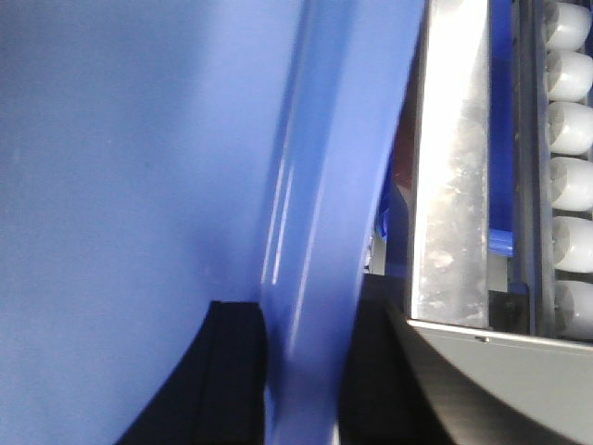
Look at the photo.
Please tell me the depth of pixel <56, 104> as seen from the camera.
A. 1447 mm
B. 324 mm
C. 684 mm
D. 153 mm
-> D.
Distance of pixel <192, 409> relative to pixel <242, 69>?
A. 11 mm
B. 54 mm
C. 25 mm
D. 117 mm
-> D.
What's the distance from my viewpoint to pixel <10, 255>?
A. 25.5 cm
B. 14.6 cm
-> B.
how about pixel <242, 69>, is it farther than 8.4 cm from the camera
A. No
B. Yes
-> B.
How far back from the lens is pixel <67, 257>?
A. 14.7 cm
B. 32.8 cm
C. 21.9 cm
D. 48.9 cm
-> A.
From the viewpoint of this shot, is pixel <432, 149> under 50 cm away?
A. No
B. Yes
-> B.
